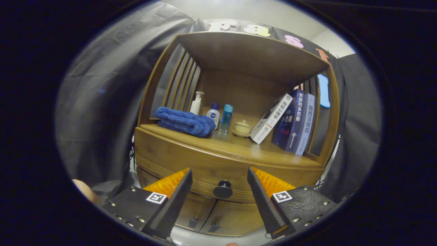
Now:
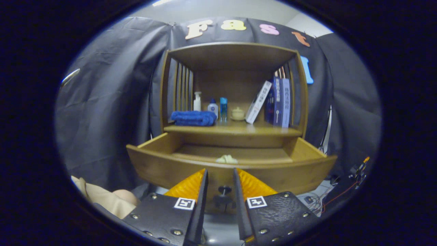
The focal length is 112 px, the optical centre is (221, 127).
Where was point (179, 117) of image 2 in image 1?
[164, 115]
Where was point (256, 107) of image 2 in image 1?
[268, 124]
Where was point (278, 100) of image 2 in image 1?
[297, 120]
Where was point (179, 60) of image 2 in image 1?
[188, 50]
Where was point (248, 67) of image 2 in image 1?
[267, 75]
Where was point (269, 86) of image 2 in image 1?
[289, 101]
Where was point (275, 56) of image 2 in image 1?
[304, 65]
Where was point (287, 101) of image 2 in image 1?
[309, 124]
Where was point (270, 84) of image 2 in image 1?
[291, 98]
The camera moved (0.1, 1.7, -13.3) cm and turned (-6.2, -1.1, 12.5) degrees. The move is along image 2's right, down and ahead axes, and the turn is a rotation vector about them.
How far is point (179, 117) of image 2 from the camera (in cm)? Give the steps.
In image 1: (164, 115)
Lens distortion: too large to triangulate
Depth by eye ≈ 42.2 cm
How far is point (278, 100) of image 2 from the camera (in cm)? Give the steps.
In image 1: (297, 120)
Lens distortion: too large to triangulate
Depth by eye ≈ 44.5 cm
